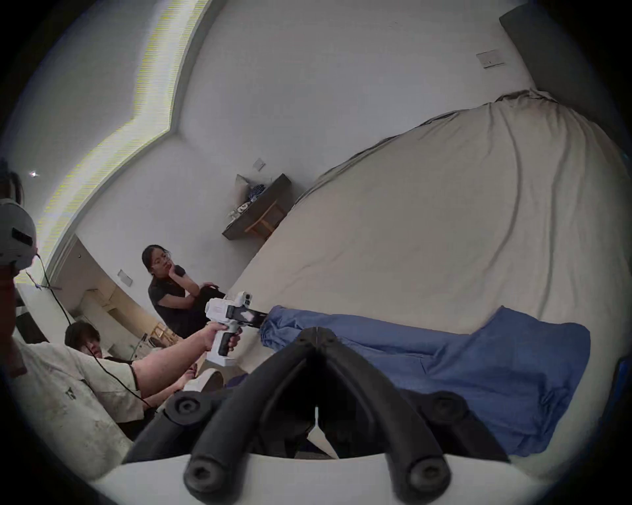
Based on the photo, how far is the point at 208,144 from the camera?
1.842 metres

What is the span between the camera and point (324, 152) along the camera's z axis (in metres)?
1.442

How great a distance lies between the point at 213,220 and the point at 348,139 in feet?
6.188

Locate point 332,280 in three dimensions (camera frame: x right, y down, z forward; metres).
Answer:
(0.045, 0.074, 0.501)

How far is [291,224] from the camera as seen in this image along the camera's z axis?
1160 millimetres

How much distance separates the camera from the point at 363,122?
109.7 cm

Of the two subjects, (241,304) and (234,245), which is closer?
(241,304)

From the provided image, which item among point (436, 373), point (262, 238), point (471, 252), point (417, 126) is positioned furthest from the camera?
point (262, 238)

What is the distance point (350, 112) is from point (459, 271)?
1302 millimetres

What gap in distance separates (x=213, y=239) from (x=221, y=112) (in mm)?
1527

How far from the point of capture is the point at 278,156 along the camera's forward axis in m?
1.661

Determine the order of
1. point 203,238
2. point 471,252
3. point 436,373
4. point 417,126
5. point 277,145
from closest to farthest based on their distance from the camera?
point 436,373
point 471,252
point 417,126
point 277,145
point 203,238

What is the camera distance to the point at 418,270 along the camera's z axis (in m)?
0.333

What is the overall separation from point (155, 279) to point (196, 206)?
1.369 m

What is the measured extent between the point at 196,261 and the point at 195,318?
117.5 centimetres

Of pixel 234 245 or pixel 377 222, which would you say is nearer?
pixel 377 222

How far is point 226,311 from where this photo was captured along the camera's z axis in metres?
0.465

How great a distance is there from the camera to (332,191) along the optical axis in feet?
3.460

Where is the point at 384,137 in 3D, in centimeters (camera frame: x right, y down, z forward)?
(49.0, -82.4, 111.8)

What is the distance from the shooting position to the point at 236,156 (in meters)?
1.860

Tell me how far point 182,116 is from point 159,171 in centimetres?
77.5

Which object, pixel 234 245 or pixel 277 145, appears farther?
pixel 234 245

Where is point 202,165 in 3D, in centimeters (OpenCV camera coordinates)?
(-154.7, -120.4, 208.0)
